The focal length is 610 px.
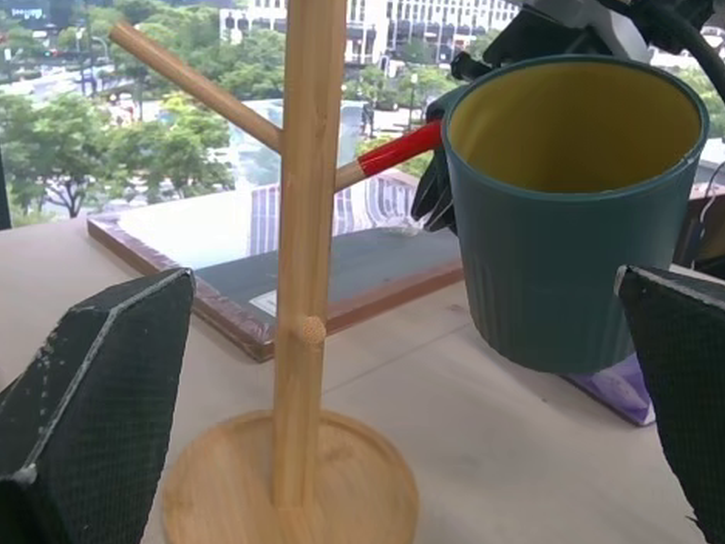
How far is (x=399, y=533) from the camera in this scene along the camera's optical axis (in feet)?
0.94

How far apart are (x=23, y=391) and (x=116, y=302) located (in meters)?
0.02

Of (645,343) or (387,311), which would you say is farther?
(387,311)

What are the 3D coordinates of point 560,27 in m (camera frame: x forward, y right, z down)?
(0.261, 0.086, -0.107)

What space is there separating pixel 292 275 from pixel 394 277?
1.016 ft

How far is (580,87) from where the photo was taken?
21.7cm

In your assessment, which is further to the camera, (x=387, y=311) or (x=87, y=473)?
(x=387, y=311)

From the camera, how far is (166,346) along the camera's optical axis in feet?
0.29

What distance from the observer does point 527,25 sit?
10.76 inches

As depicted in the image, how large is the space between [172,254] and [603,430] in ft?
1.21

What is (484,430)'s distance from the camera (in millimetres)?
374

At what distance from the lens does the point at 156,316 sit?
0.278ft

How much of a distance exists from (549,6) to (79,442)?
0.820 ft

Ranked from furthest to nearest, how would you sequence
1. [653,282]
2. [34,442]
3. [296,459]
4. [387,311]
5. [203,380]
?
1. [387,311]
2. [203,380]
3. [296,459]
4. [653,282]
5. [34,442]

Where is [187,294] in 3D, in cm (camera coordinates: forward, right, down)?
(9.7, -2.8, 0.4)

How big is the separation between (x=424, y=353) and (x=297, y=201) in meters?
0.25

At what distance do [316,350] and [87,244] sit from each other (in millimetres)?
393

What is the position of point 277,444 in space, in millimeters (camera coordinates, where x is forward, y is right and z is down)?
(284, -39, 80)

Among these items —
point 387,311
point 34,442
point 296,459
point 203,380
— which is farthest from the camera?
point 387,311

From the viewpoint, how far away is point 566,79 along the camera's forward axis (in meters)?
0.22

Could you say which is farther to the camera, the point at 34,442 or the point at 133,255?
the point at 133,255

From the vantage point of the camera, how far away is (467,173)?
0.20 m

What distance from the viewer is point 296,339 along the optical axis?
0.26 metres
